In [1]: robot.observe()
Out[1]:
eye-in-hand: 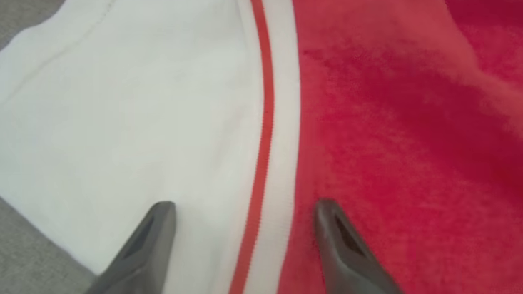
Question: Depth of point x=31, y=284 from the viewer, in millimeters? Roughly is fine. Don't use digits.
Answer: Ninety-five millimetres.

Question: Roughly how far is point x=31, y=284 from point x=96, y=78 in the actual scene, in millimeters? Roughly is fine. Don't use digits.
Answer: Seventy-four millimetres.

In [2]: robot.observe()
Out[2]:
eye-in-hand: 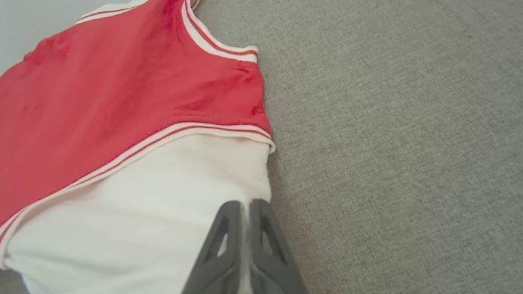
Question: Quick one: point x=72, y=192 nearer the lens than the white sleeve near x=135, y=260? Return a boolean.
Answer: False

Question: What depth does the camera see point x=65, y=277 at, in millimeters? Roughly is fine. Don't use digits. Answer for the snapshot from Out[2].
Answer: One hundred fifty-one millimetres.

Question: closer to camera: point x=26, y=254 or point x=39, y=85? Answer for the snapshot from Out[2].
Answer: Point x=26, y=254.

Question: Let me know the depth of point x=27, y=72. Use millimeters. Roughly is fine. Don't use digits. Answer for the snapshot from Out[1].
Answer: One hundred thirty-two millimetres.

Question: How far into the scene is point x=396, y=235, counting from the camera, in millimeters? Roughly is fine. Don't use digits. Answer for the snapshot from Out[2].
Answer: One hundred fifty-six millimetres.

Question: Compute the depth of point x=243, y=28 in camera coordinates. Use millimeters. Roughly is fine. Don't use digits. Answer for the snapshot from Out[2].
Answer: Two hundred eighty-seven millimetres.

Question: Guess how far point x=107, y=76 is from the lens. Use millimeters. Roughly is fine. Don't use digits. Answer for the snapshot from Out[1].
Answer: One hundred thirty-one millimetres.

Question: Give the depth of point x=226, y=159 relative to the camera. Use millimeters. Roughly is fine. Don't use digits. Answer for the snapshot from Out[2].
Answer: One hundred eighty-two millimetres.

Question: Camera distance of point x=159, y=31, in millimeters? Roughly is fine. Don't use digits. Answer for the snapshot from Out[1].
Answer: One hundred forty millimetres.

